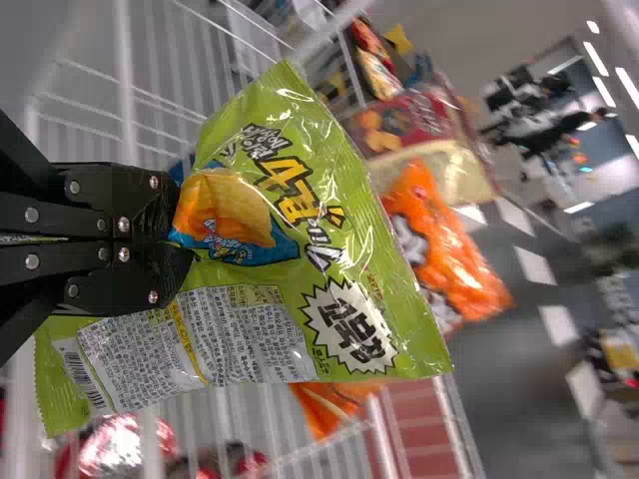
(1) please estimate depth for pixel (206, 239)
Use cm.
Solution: It's roughly 16.2 cm from the lens.
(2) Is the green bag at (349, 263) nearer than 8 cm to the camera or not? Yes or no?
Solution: no
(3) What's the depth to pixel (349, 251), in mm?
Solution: 160 mm or so.
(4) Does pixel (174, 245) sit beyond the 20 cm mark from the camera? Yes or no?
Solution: no
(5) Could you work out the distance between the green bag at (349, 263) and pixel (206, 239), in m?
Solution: The distance is about 0.060 m.
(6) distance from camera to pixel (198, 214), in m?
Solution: 0.157 m.
